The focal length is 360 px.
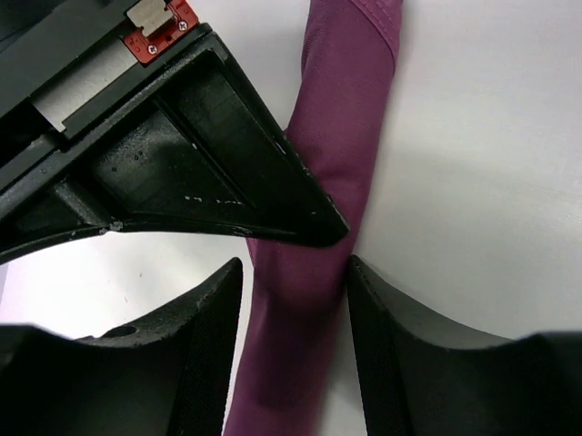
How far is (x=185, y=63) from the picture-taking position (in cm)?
9.5

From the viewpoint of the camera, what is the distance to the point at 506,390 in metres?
0.041

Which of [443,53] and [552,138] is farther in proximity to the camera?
[443,53]

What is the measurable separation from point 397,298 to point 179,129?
80 mm

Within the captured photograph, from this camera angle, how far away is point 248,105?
10.9 cm

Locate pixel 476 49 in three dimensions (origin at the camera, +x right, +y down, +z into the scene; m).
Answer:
(0.066, -0.062, 0.128)

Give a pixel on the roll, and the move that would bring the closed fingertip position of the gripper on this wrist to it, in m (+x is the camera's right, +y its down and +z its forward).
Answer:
(341, 118), offset (0.020, -0.059, -0.008)

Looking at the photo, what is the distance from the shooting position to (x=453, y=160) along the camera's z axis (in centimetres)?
13.1

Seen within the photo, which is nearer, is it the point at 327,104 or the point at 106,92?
the point at 106,92

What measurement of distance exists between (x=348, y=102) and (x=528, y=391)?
0.123 m

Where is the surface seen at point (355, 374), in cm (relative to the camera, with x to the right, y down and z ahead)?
(2.5, 6.5, 14.9)

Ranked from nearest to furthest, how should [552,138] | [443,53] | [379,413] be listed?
[379,413] → [552,138] → [443,53]

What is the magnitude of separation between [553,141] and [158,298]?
0.238 meters

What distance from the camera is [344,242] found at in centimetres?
14.4

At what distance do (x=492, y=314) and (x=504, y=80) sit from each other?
0.080 metres

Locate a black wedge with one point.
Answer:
(182, 154)

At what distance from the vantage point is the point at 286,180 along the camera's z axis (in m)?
0.123

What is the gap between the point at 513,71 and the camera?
120 millimetres

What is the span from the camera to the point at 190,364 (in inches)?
3.03
